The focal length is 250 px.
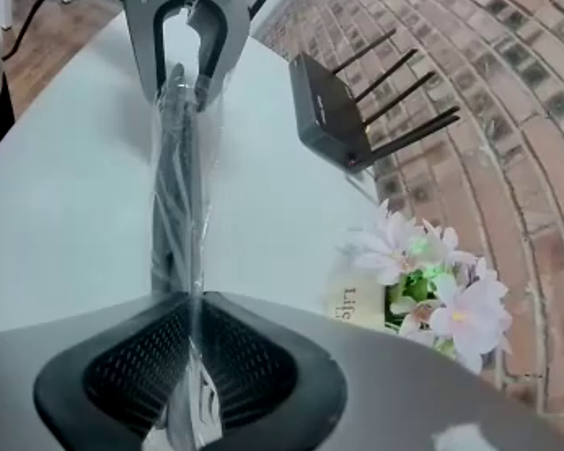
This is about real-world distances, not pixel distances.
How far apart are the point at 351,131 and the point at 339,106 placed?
60 mm

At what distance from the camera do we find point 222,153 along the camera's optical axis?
28.6cm

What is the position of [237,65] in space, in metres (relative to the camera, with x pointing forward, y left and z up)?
(0.367, 0.064, 0.277)

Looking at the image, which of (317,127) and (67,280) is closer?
(67,280)

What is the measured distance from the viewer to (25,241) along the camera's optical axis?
0.399 ft

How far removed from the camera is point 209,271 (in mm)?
235

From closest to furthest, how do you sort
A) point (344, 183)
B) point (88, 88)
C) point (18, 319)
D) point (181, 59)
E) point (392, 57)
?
point (18, 319) → point (88, 88) → point (181, 59) → point (344, 183) → point (392, 57)

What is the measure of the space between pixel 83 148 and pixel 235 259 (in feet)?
0.63

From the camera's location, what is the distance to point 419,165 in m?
0.50

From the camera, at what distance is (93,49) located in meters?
0.19

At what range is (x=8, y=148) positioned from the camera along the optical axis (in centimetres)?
11.5

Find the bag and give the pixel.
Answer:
(178, 204)

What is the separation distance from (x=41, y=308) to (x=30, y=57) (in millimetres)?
1395

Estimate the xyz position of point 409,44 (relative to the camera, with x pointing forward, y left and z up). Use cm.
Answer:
(56.3, -38.6, 45.4)

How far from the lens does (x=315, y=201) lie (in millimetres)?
389

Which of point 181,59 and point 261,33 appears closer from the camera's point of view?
point 181,59

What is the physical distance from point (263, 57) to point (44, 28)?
4.612ft

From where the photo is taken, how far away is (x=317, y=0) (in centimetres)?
103.2
